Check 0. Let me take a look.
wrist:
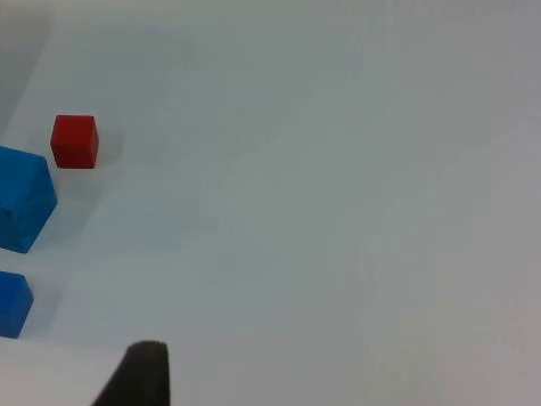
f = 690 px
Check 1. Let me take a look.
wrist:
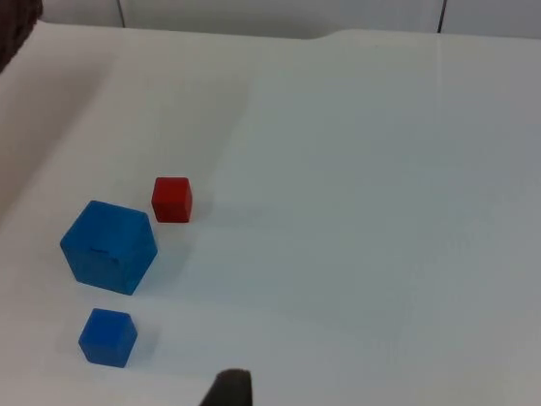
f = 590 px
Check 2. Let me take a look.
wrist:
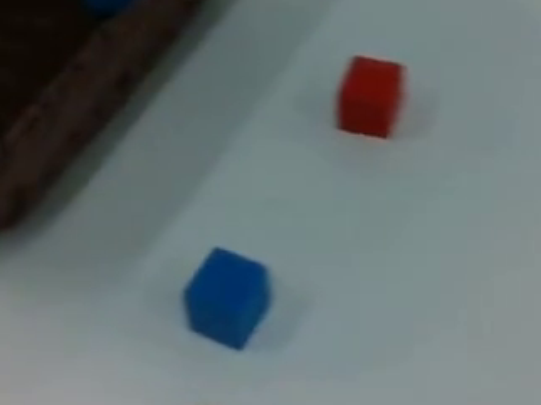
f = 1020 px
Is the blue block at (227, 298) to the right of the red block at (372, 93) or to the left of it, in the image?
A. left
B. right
A
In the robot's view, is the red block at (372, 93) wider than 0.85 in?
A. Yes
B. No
A
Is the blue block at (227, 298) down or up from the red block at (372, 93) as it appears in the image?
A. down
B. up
A
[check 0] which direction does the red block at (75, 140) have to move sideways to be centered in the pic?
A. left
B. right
B
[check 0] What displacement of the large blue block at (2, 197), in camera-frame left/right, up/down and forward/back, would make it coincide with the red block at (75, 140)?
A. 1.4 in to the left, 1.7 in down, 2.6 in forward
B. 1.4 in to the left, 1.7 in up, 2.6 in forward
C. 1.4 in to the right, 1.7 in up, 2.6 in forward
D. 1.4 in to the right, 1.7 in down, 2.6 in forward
C
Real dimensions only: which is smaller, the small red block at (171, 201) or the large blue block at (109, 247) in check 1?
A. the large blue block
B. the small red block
B
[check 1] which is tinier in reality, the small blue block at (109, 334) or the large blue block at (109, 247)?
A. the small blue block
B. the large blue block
A
